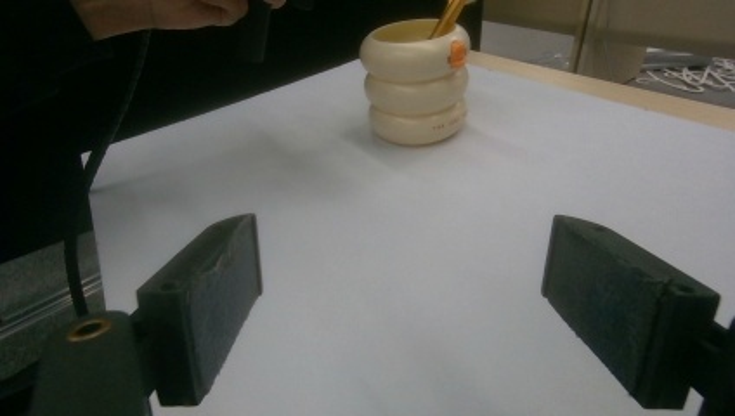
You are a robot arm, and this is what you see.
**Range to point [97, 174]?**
~0.410 metres

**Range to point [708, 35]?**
~1.216 metres

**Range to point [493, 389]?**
~0.187 metres

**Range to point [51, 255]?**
~1.311 metres

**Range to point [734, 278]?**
~0.218 metres

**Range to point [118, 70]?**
~0.475 metres

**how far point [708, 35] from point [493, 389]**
~1.602 metres

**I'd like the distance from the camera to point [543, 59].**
~2.092 metres

